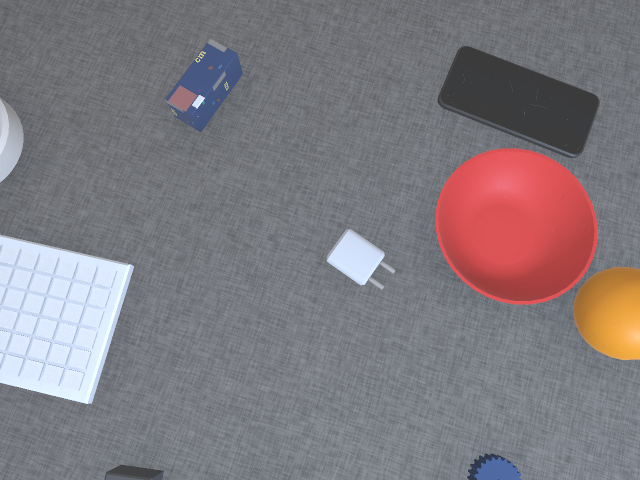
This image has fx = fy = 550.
Distance from the phone seen at [519, 101] to the plug seen at [357, 258]?
(1) 4.7 centimetres (2) 23.5 centimetres (3) 8.0 centimetres (4) 13.7 centimetres
(2) 23.5 centimetres
Distance from the spot at [186, 94] to the spot at [581, 198]?
(1) 38.3 centimetres (2) 81.3 centimetres
(1) 38.3 centimetres
Distance from the spot at [553, 260] to the box seen at [205, 85]?
(1) 37.1 centimetres (2) 19.0 centimetres
(1) 37.1 centimetres
